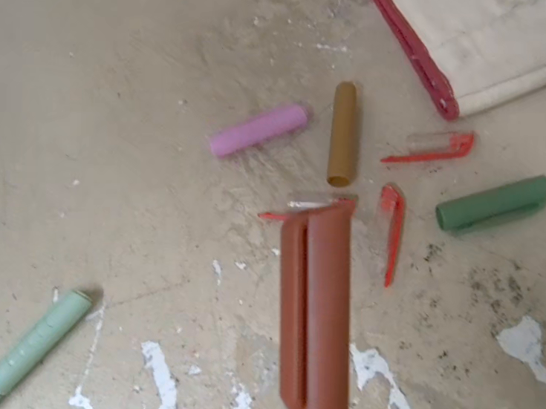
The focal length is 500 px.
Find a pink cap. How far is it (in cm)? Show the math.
Pixel: (285, 118)
Edge pixels: (210, 147), (306, 111)
Apparent span = √((306 − 210)² + (147 − 111)²) = 103 px
True span ≈ 5.8 cm
Depth = focal length × true span / apparent span = 500 × 5.8 / 103 = 28.2 cm
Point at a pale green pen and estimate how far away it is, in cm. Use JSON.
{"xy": [62, 315], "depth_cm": 25.3}
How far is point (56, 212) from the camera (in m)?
0.289
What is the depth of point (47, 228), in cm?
28.6
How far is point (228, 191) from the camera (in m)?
0.282
